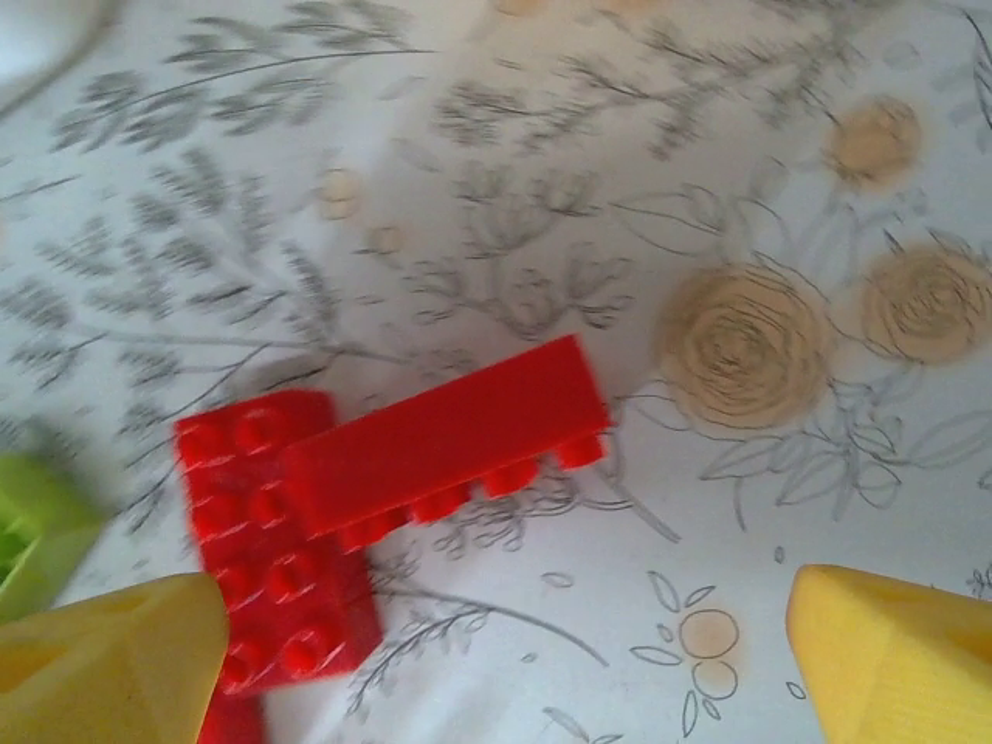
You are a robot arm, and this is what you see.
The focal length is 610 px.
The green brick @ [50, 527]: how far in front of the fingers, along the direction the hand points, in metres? 0.045 metres
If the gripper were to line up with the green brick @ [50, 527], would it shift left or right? Left
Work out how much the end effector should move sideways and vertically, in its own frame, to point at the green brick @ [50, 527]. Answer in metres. Left: 0.109 metres and down: 0.023 metres
